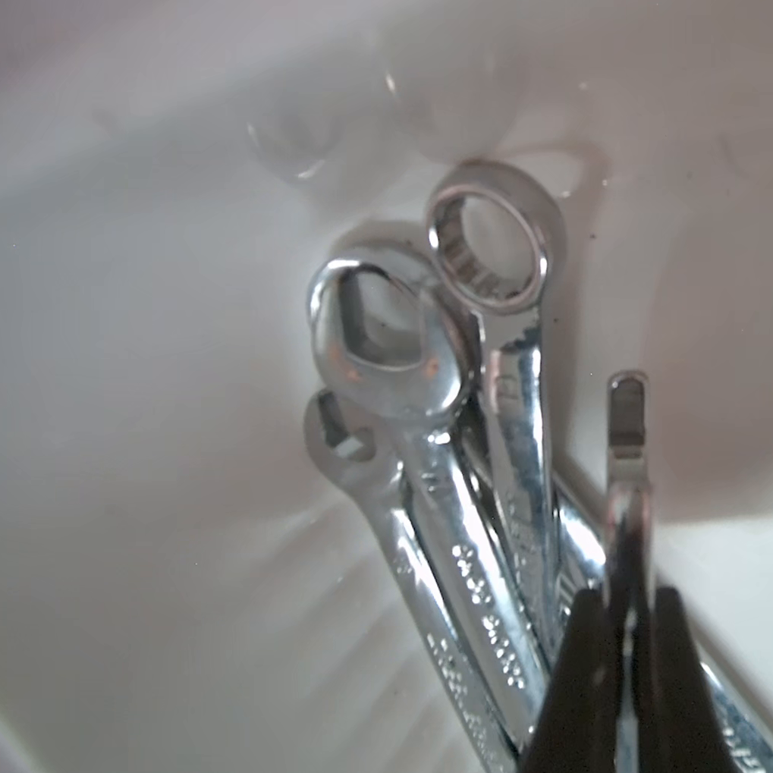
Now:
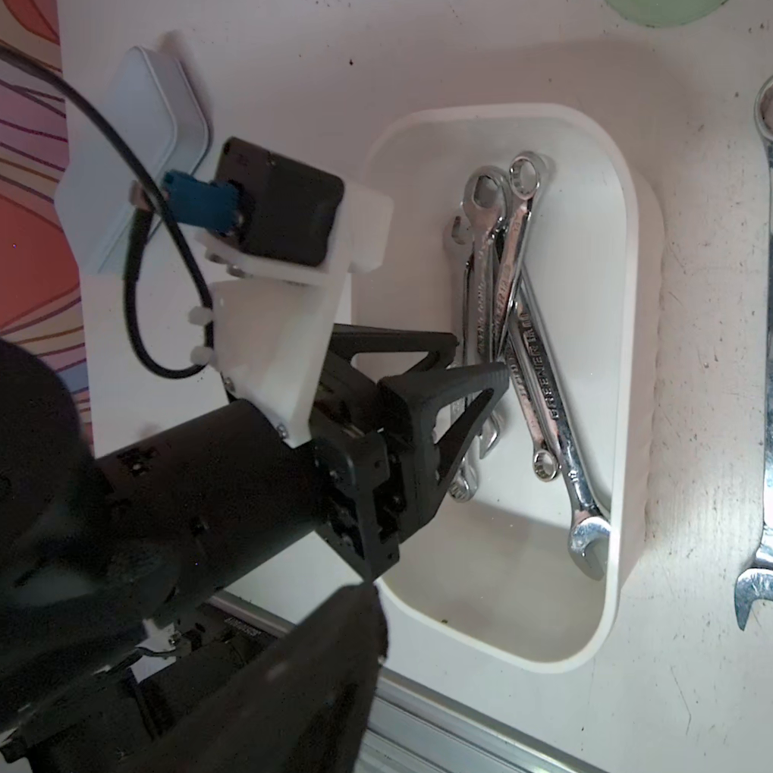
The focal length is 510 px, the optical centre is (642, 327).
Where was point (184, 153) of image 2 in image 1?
out of view
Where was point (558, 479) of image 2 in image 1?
out of view
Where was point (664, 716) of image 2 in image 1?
out of view
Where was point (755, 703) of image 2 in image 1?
out of view
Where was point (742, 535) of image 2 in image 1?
out of view
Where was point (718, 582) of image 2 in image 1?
out of view
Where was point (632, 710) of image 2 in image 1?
out of view
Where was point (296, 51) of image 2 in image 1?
out of view
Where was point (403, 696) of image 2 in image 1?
out of view
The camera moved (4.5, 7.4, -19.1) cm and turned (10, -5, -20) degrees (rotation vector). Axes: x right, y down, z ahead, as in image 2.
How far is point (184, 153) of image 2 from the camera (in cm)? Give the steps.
Same point in image 1: out of view, so can't triangulate
Depth by eye ≈ 40.6 cm
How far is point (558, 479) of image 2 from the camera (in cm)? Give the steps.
Same point in image 1: out of view, so can't triangulate
Depth by eye ≈ 31.0 cm
